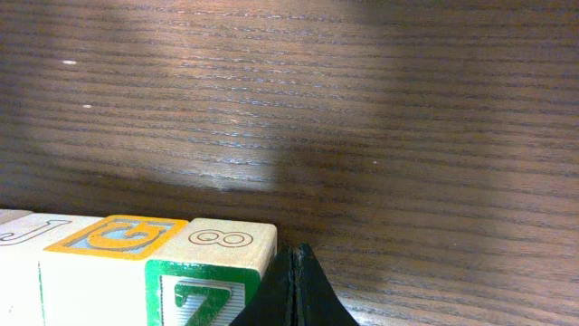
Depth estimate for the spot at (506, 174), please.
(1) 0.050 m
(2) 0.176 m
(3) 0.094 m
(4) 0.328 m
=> 3
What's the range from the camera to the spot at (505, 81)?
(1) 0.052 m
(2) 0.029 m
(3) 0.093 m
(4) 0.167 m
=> 3
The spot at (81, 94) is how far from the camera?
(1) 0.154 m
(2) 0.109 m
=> 2
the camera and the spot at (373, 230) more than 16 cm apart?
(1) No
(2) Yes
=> 1
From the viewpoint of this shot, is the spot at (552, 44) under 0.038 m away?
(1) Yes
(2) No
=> 2
